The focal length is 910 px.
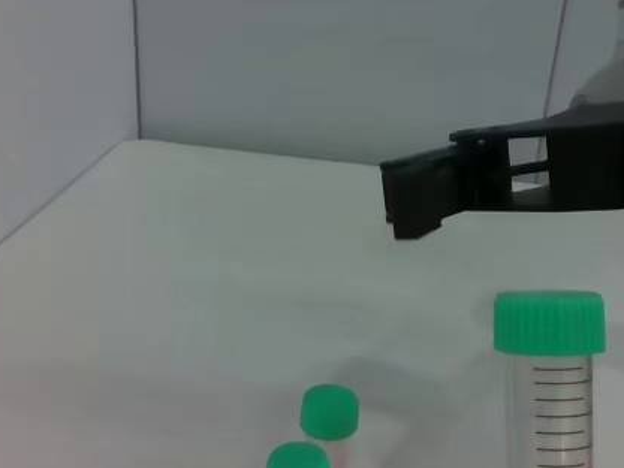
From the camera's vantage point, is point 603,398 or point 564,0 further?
point 564,0

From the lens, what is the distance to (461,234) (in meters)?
0.73

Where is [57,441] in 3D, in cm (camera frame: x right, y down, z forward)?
(-13.0, 10.7, 47.1)

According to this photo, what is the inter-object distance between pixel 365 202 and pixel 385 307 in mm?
176

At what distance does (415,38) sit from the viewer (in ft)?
2.67

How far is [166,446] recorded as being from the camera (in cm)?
47.3

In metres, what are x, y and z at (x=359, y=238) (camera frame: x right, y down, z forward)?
(0.037, 0.004, 0.710)

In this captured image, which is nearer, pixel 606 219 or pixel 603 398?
pixel 603 398

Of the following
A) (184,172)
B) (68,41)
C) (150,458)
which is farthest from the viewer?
(184,172)

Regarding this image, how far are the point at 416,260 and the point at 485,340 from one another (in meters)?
0.11

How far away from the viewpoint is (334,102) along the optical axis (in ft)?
2.79

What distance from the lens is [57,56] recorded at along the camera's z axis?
2.313 ft

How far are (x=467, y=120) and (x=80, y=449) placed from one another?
0.50m

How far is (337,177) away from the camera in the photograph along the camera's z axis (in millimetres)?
822

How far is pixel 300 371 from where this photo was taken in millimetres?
541

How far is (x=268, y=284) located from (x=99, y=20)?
0.29 metres

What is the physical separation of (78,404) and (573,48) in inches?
20.96

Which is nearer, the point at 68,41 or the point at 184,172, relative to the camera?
the point at 68,41

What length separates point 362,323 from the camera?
59.4 cm

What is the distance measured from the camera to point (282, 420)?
497mm

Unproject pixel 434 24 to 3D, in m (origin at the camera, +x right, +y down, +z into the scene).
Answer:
(0.109, -0.186, 0.808)

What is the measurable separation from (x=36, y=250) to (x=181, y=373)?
18.6 centimetres

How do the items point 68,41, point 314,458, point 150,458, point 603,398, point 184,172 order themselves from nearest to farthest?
1. point 314,458
2. point 150,458
3. point 603,398
4. point 68,41
5. point 184,172
